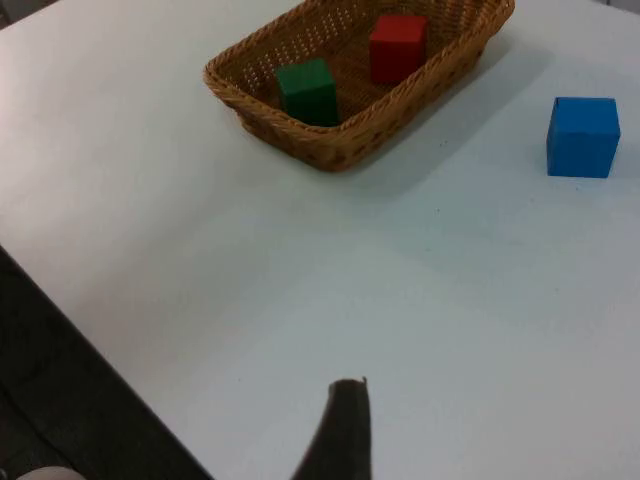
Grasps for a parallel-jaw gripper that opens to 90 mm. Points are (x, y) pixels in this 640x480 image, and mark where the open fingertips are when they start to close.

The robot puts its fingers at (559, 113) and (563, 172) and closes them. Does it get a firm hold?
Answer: Yes

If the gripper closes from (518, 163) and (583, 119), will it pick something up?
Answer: No

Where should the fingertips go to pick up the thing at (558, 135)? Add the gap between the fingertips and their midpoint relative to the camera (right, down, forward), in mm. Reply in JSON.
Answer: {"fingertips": [[536, 140], [623, 145]], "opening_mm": 72, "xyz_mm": [229, -101, 542]}

